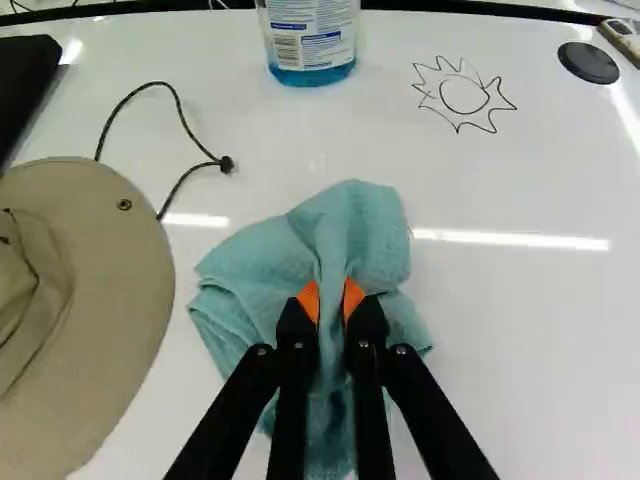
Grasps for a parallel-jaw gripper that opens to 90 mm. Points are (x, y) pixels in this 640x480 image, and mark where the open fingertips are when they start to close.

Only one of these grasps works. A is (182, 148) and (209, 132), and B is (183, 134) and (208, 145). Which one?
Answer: A

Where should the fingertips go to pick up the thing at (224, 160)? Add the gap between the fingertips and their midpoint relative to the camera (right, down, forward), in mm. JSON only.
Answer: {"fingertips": [[180, 139], [203, 125]], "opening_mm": 30, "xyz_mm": [-155, -132, 270]}

